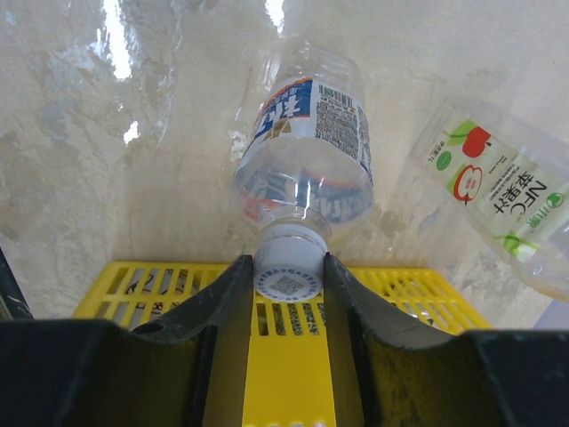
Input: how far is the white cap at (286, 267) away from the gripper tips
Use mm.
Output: 15 mm
